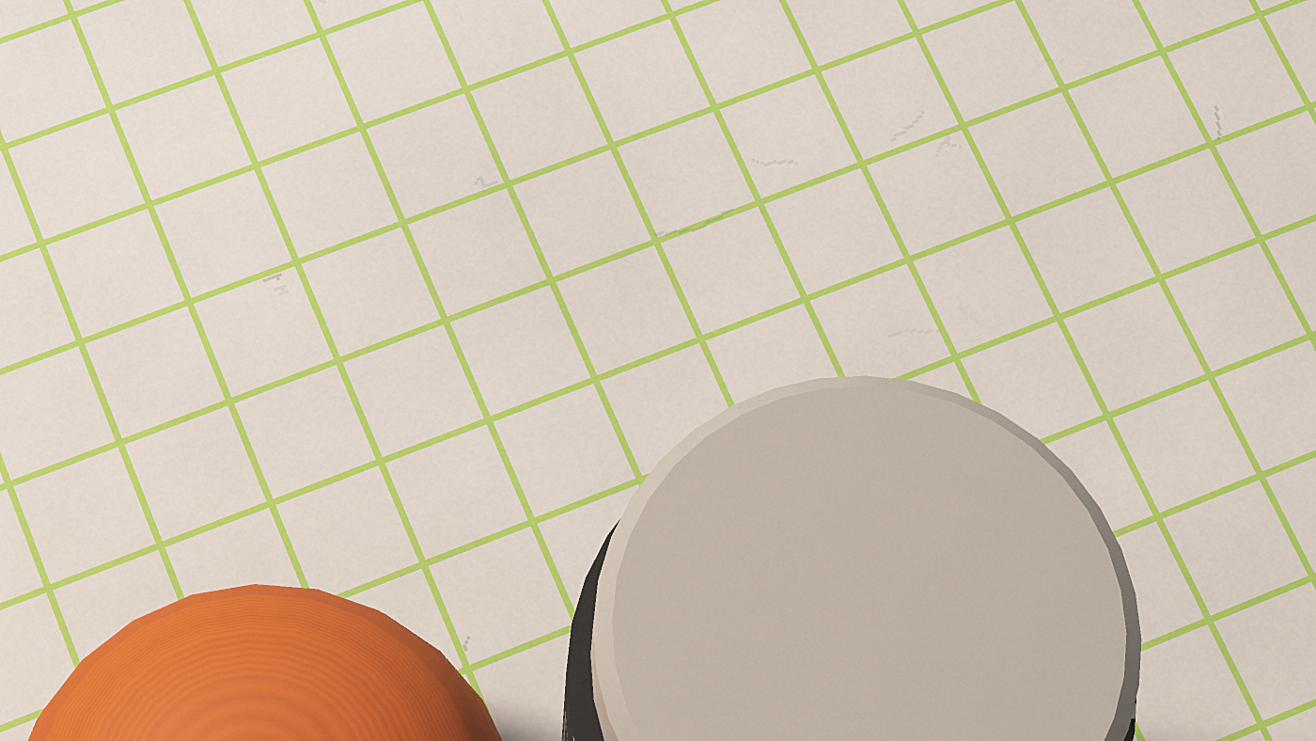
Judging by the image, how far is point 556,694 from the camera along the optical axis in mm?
504

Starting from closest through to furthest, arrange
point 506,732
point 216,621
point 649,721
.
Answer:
point 649,721 < point 216,621 < point 506,732

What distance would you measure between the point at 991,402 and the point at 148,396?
0.414ft

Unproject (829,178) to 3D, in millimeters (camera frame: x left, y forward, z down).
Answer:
(-26, 536, -30)

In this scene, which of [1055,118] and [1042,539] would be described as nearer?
[1042,539]

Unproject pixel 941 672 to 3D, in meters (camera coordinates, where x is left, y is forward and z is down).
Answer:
(-0.031, 0.377, 0.033)

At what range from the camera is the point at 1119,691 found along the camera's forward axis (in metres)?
0.377

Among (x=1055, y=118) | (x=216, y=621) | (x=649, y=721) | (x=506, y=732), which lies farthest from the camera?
(x=1055, y=118)

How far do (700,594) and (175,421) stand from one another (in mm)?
158

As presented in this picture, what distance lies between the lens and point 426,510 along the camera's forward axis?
20.22 inches

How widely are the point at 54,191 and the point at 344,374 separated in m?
0.054

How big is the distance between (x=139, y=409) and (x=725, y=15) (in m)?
0.111

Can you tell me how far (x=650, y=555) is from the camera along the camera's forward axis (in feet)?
1.249

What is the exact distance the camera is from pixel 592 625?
1.299ft

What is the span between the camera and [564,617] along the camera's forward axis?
1.669 feet

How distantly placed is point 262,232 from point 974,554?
7.05 inches

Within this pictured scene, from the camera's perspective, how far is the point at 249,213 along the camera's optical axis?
0.529 m

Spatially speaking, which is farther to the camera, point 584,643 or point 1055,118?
point 1055,118

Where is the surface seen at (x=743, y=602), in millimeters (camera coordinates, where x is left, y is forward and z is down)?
(-9, 379, 25)

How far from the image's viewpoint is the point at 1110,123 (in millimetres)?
541

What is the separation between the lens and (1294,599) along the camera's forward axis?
514 mm

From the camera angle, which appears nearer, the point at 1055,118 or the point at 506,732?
the point at 506,732

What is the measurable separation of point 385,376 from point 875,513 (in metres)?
0.153
